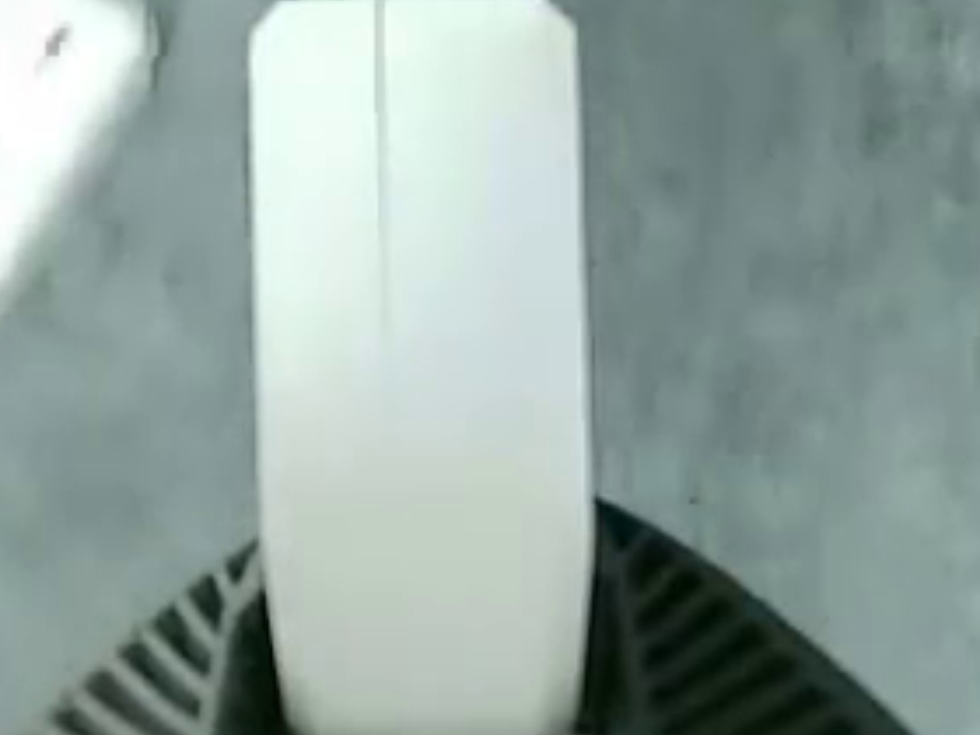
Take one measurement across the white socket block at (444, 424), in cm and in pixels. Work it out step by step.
Real size ≈ 2.1 cm
Edge pixels: (258, 430), (591, 421)
Size in the image = √((591 − 258)² + (430 − 421)²) = 333 px
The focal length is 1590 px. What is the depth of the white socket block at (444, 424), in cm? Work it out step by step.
Depth = focal length × real size / size in the image = 1590 × 2.1 / 333 = 10.0 cm
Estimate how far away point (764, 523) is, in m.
0.196
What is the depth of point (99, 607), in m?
0.188
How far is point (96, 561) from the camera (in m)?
0.190
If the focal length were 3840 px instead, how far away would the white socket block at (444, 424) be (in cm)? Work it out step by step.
Depth = focal length × real size / size in the image = 3840 × 2.1 / 333 = 24.2 cm
